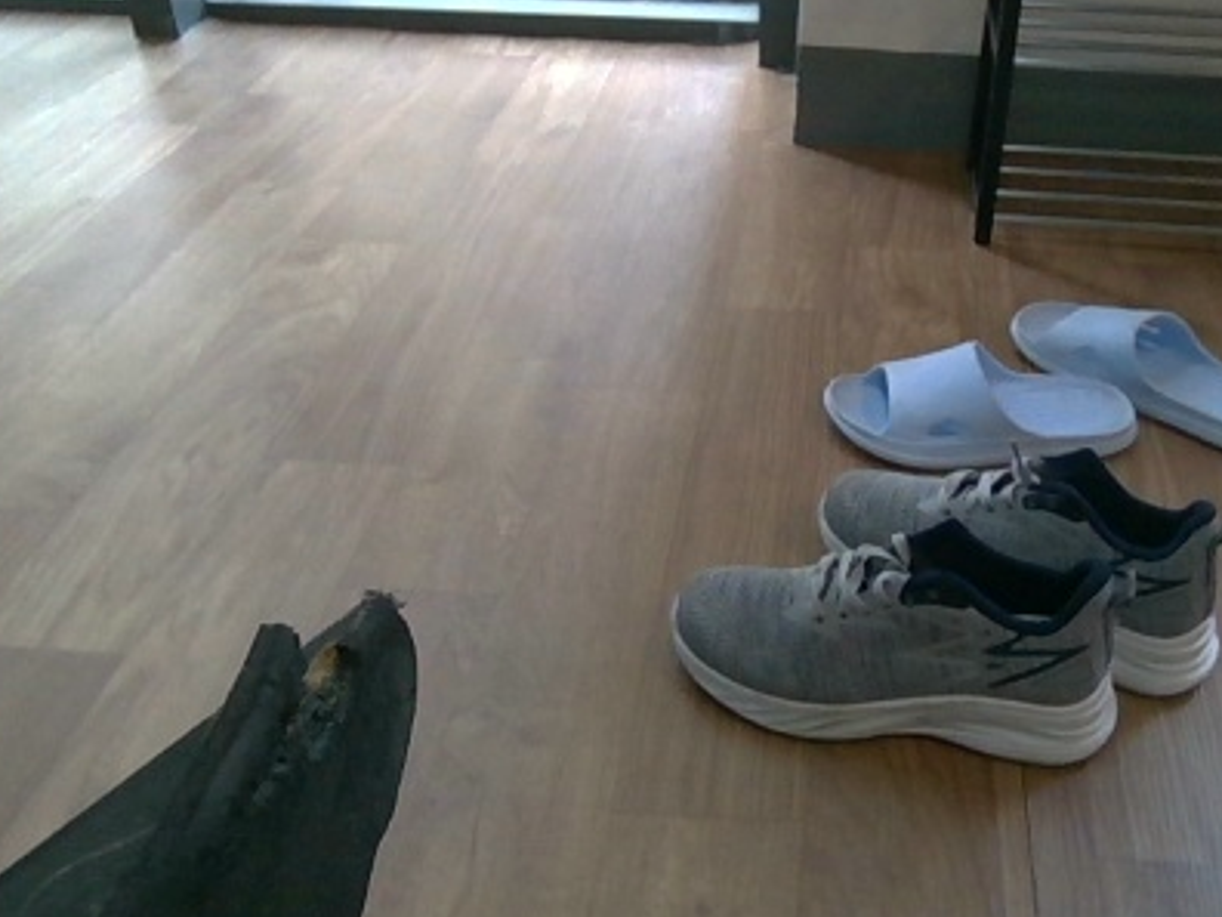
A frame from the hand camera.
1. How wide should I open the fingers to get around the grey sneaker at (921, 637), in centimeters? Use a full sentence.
In reality, the grey sneaker at (921, 637) is 11.0 centimeters wide.
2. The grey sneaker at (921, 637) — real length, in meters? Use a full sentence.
The longest measurement of the grey sneaker at (921, 637) is around 0.253 meters.
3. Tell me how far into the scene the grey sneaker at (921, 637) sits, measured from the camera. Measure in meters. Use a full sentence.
Looking through the camera, the grey sneaker at (921, 637) is about 0.669 meters away.
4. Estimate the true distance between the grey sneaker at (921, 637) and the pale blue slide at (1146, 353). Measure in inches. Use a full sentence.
A string stretched from the grey sneaker at (921, 637) to the pale blue slide at (1146, 353) would measure 16.4 inches.
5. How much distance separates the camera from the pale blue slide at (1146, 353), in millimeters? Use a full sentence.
In this image, the depth of the pale blue slide at (1146, 353) is roughly 987 millimeters.
